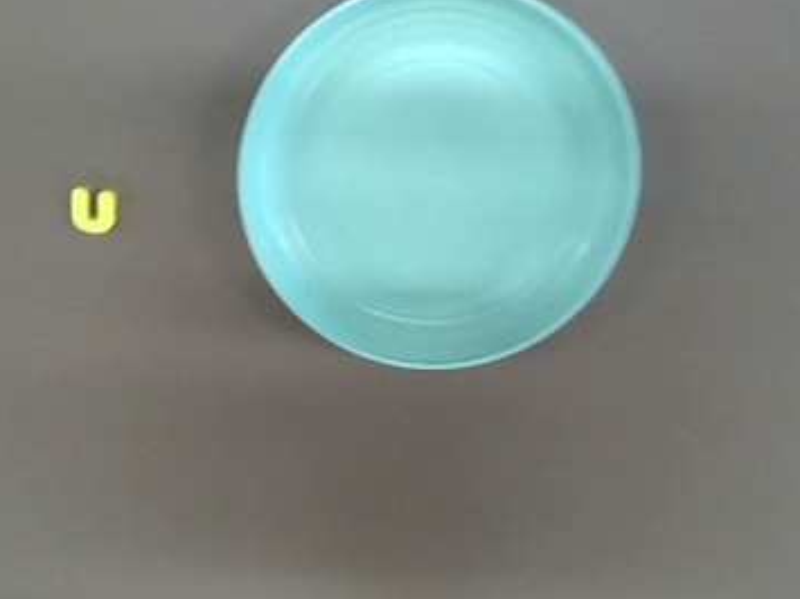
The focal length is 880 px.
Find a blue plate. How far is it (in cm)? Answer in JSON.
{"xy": [440, 167], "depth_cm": 45.4}
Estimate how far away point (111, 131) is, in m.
0.461
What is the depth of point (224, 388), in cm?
51.2
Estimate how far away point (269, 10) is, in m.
0.434
